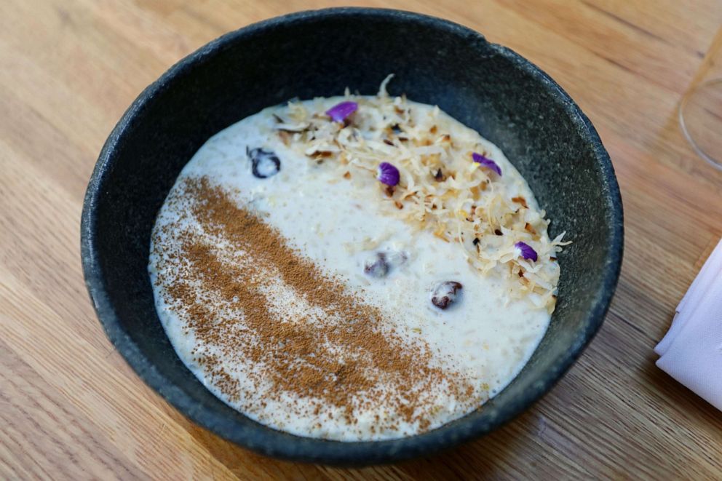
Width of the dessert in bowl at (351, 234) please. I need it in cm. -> Roughly 16.6 cm
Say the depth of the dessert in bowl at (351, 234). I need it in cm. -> Roughly 32.2 cm
